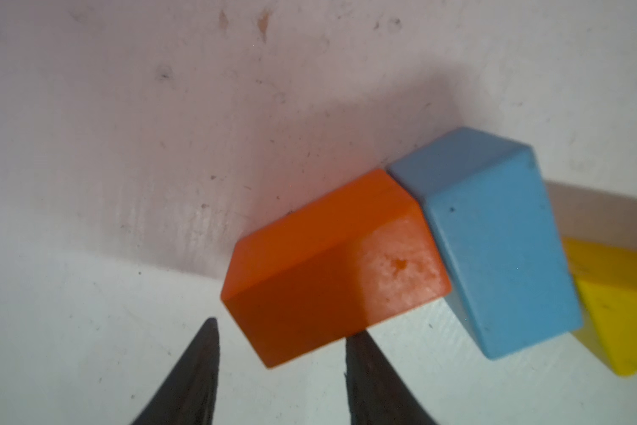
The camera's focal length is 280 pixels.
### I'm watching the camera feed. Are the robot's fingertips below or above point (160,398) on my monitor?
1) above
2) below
1

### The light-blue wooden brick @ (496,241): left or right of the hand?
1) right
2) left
1

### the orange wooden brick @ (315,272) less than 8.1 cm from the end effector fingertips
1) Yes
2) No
1

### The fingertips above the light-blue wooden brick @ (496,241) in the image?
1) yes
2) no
2

